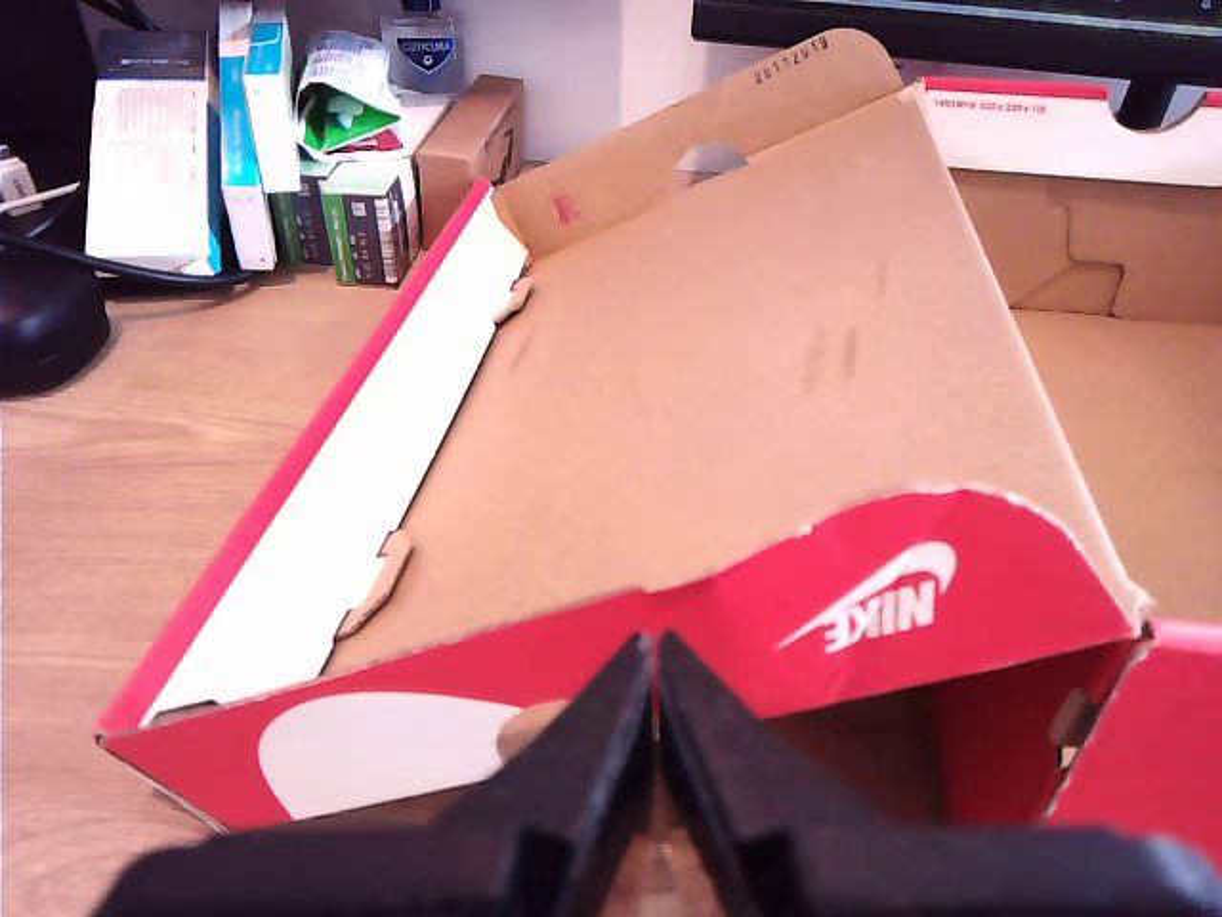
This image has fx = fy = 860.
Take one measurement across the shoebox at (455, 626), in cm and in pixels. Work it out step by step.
True size: about 21.6 cm
Edges: (129, 765), (1038, 379)
Size in pixels = sqrt((1038 - 129)^2 + (765 - 379)^2) = 988 px
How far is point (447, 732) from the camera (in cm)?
17.7
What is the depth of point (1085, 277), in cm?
43.8
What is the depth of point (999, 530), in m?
0.137
